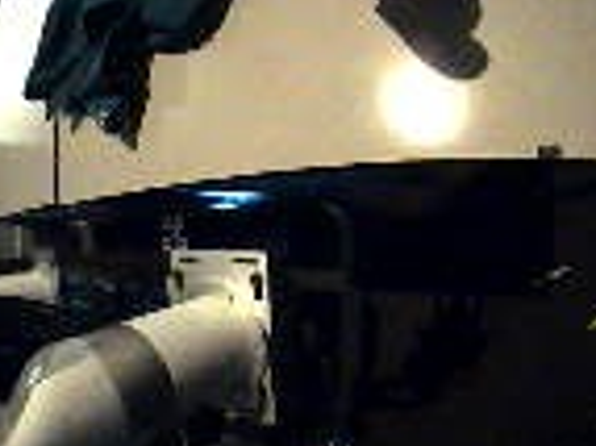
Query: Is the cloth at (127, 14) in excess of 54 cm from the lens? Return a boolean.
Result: false
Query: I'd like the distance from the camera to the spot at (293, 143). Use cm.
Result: 25.5 cm
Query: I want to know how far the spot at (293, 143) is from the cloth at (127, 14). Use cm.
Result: 25.4 cm
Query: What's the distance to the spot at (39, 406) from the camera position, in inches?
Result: 5.2 in
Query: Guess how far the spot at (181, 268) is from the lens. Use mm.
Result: 356 mm
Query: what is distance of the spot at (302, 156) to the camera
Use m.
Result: 0.252 m
